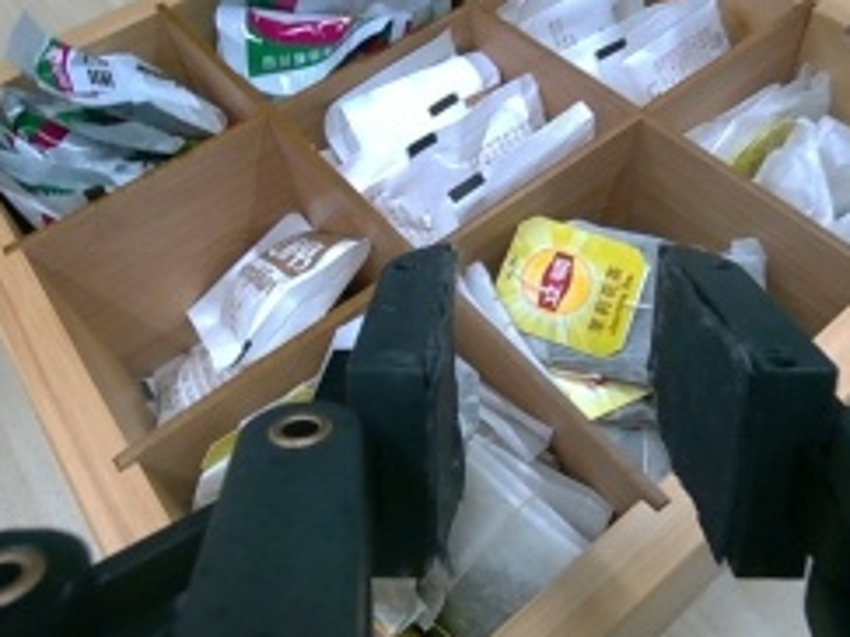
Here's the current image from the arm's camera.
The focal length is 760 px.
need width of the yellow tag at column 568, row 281 3.1 cm.
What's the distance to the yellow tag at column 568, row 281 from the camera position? 17.5 cm.
